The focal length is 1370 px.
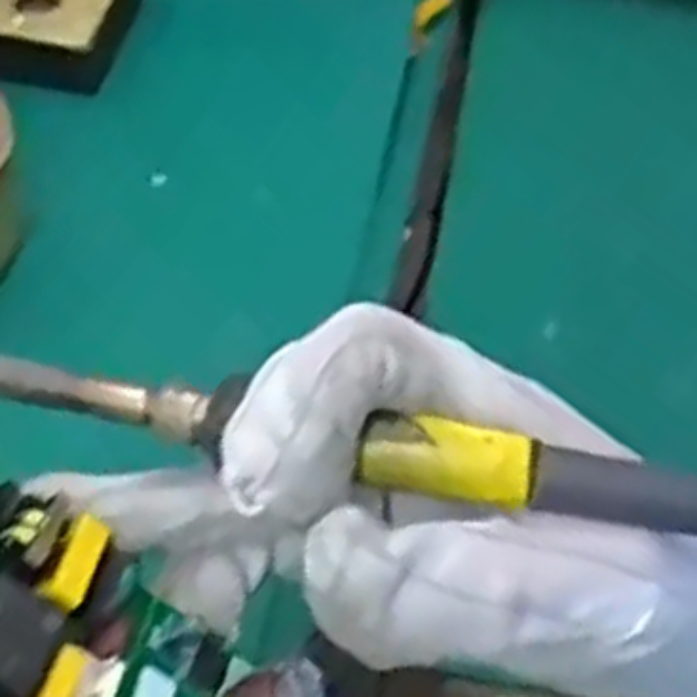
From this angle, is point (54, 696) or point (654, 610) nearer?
point (54, 696)

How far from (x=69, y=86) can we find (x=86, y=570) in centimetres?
33.3

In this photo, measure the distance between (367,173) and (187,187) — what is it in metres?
0.070

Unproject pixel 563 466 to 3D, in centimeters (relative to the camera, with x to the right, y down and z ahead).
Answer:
(4.3, 2.3, 27.0)

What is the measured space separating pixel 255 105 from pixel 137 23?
66 mm

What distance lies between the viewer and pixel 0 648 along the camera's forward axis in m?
0.235

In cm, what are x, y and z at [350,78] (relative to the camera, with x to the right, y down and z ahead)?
(0.1, -11.1, 56.2)

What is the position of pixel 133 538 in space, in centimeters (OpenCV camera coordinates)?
(-4.3, 3.8, 27.3)

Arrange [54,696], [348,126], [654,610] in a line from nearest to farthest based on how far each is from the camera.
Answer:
[54,696] → [654,610] → [348,126]

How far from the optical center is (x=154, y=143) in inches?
20.97

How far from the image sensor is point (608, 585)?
26.2 centimetres

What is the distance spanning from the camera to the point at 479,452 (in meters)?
0.268

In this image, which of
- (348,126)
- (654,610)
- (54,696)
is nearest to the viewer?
(54,696)

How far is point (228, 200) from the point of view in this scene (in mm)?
530

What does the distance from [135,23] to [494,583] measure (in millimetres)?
377

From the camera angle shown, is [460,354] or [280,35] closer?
[460,354]

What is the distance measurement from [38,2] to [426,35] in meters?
0.165

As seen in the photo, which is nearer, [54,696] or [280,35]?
[54,696]

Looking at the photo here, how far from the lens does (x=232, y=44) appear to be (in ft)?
1.870

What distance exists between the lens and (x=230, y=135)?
539mm

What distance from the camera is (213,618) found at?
289 mm

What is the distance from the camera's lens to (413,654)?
0.256 metres

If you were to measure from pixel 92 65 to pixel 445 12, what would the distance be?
15.7cm
